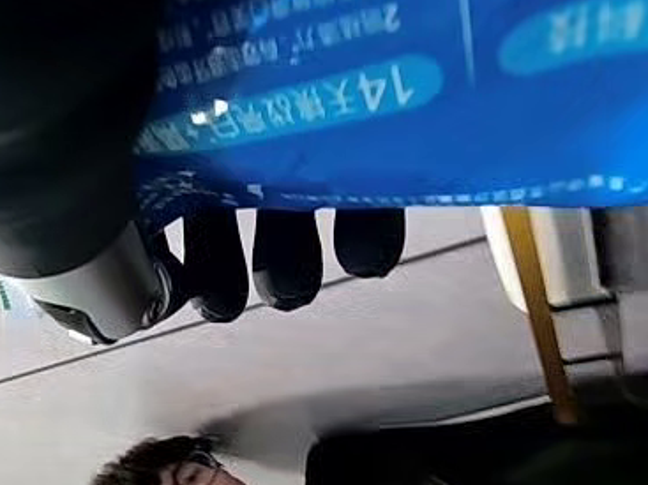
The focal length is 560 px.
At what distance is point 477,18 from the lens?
70 millimetres

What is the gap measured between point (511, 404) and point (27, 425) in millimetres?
591

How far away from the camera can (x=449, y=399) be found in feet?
1.841

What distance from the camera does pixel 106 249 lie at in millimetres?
78

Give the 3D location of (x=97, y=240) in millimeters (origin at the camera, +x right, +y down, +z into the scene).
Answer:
(-32, 0, 76)

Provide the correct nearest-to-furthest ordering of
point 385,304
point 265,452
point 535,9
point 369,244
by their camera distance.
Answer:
1. point 535,9
2. point 369,244
3. point 385,304
4. point 265,452

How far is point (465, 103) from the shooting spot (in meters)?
0.077

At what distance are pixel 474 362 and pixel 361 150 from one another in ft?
1.580

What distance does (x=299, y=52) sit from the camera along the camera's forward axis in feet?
0.236

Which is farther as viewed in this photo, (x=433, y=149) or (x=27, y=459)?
(x=27, y=459)

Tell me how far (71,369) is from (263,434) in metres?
0.235

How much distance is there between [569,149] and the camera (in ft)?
0.265

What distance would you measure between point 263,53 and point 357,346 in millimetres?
470

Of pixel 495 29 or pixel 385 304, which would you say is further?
pixel 385 304

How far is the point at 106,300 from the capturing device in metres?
0.083

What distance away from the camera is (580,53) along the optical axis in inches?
2.79

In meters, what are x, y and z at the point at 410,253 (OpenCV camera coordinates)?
(0.067, 0.010, 0.460)

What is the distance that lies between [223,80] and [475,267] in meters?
0.414

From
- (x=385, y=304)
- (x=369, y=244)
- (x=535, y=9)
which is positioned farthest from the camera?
(x=385, y=304)

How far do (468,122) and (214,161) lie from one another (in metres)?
0.035

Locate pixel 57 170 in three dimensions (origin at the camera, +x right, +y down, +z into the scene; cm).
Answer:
(-3.2, -0.9, 6.5)

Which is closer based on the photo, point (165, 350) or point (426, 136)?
point (426, 136)

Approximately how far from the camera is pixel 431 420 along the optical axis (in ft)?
1.915
